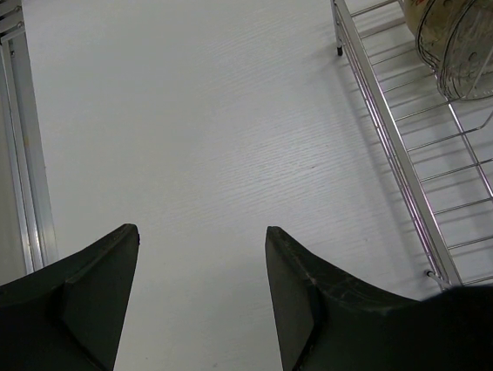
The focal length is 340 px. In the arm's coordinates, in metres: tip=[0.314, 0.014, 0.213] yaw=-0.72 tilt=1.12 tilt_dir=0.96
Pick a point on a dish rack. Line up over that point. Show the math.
Dish rack: pixel (438, 141)
Going straight down, the gripper lands at: (252, 256)
Offset right in the picture ≈ 0.179 m
Offset up in the picture ≈ 0.104 m
Picture right, in the arm's axes = (cos(yaw), sin(yaw)) = (cos(-0.72), sin(-0.72)) = (0.752, -0.659)
Picture up, in the arm's axes = (-sin(yaw), cos(yaw)) = (0.659, 0.752)
Move = offset right · picture right + offset up · picture up = 0.179 · (0.752, -0.659) + 0.104 · (0.659, 0.752) = (0.203, -0.040) m
Goal = tip + move = (0.314, 0.014) + (0.203, -0.040) = (0.517, -0.026) m
Length of the move = √(0.203² + (-0.040)²) = 0.207 m
Lined up already (within 0.02 m)? 0.207 ≥ 0.02, so no
